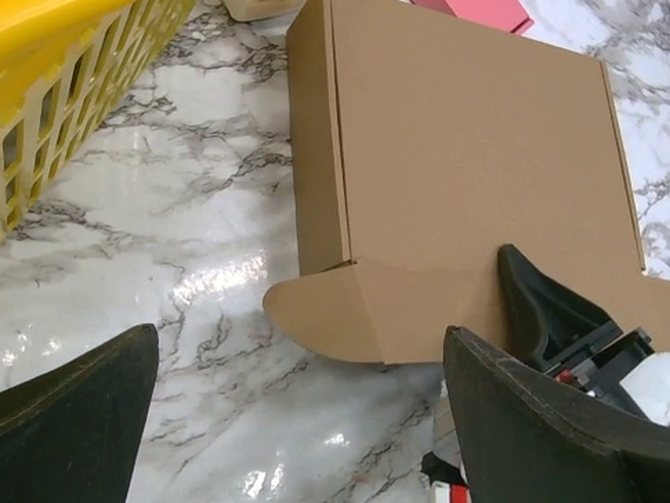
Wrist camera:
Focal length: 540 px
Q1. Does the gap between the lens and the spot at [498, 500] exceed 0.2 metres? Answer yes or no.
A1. no

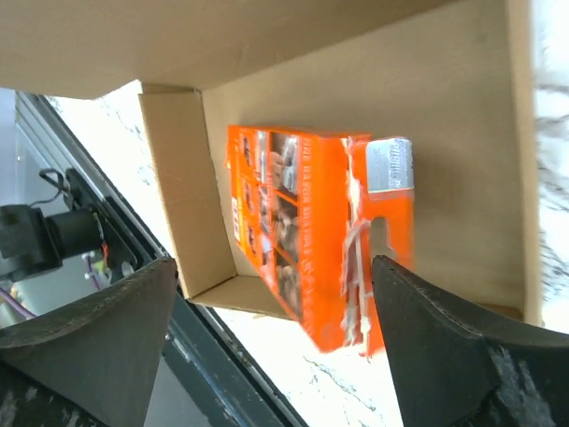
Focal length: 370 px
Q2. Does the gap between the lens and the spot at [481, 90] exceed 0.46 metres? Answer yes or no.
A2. no

